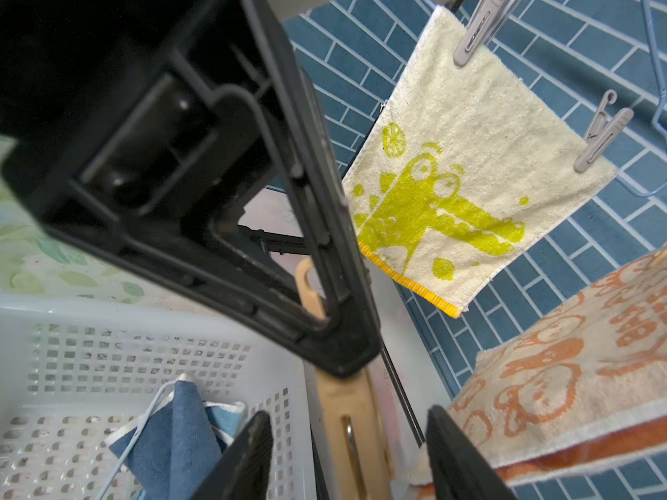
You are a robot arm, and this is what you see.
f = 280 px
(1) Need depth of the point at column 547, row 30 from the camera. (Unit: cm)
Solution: 50.0 cm
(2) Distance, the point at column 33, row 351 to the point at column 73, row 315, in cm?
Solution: 4.6 cm
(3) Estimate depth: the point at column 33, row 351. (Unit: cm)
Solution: 22.7 cm
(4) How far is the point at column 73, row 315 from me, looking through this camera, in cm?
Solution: 22.2 cm
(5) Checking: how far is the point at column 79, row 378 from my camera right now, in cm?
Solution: 25.4 cm
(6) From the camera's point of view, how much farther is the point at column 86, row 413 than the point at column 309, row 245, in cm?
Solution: 19.1 cm
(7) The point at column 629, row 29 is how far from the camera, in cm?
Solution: 41.5 cm
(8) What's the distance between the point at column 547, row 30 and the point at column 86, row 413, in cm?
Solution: 83.0 cm
